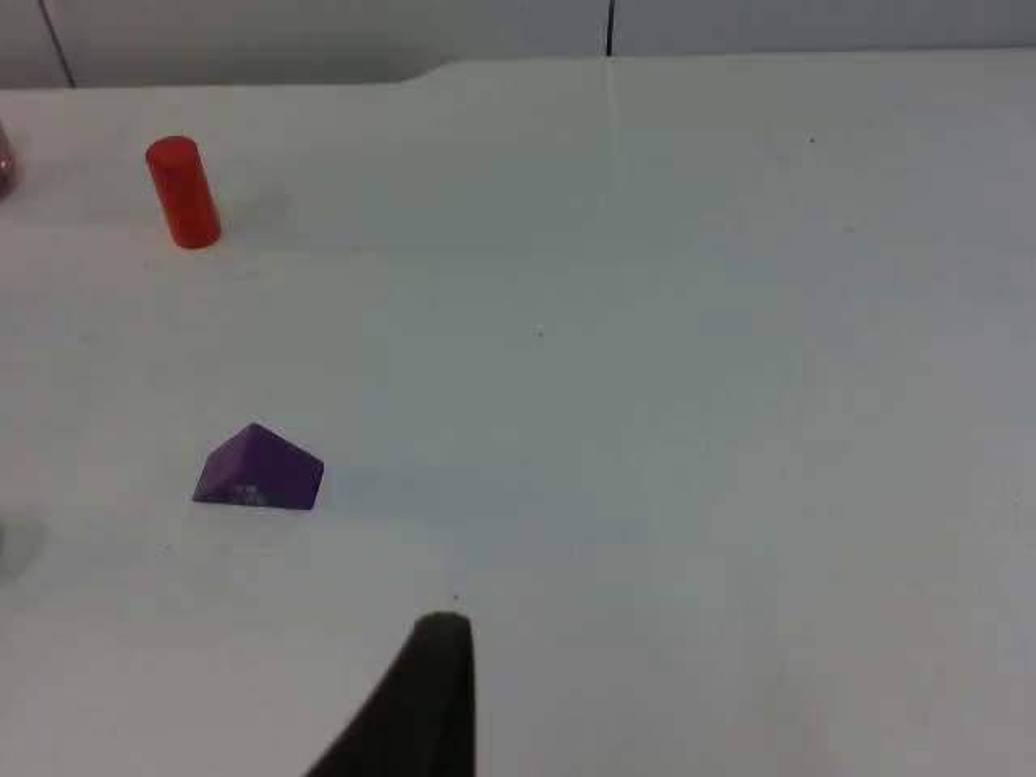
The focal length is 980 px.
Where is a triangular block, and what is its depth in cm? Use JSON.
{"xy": [261, 470], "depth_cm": 45.8}
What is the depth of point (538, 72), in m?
0.728
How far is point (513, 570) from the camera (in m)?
0.453
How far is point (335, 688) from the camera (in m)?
0.418
